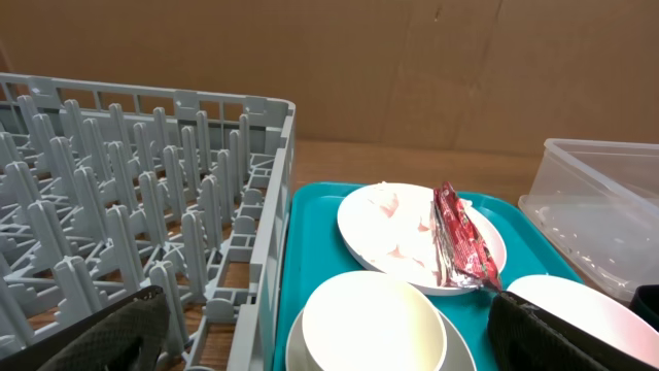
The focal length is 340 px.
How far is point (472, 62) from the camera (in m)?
0.562
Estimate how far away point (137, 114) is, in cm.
46.4
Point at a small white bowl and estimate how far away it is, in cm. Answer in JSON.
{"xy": [374, 329], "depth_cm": 18.2}
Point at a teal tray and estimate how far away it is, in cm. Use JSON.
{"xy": [319, 259], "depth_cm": 34.6}
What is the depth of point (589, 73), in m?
0.586
